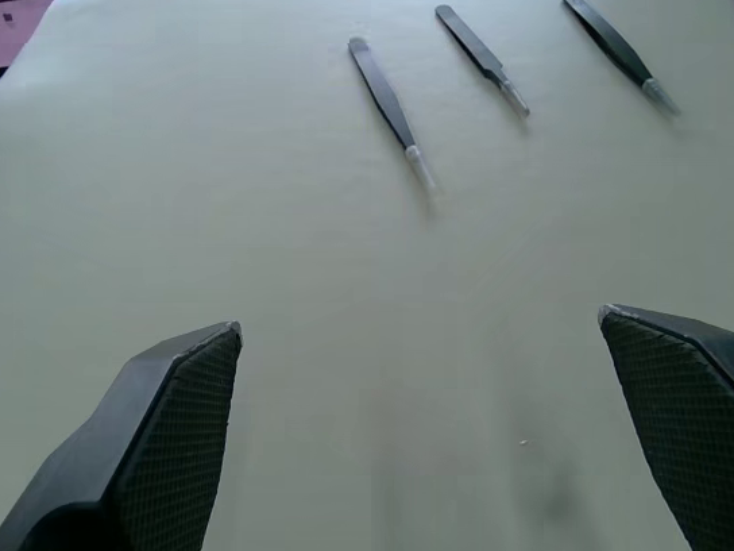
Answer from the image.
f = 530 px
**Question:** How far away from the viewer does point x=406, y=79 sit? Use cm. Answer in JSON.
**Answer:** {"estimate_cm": 22.4}

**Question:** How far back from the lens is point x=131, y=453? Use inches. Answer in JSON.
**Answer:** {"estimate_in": 2.4}

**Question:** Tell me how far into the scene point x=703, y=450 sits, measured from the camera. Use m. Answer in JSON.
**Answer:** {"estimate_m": 0.072}

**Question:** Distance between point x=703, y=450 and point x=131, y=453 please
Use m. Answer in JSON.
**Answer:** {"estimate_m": 0.075}

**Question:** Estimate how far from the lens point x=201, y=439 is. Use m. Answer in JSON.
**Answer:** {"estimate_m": 0.080}

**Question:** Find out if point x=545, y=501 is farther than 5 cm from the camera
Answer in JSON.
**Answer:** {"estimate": true}

